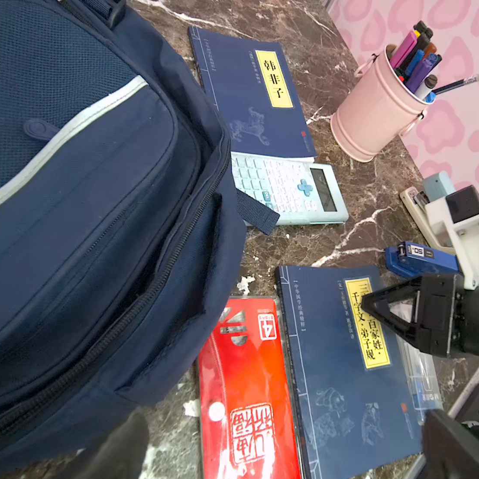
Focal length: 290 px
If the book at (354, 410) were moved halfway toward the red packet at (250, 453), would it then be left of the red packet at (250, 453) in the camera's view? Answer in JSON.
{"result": "no"}
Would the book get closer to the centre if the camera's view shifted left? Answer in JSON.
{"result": "no"}
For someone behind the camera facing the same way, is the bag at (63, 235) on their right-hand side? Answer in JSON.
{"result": "no"}
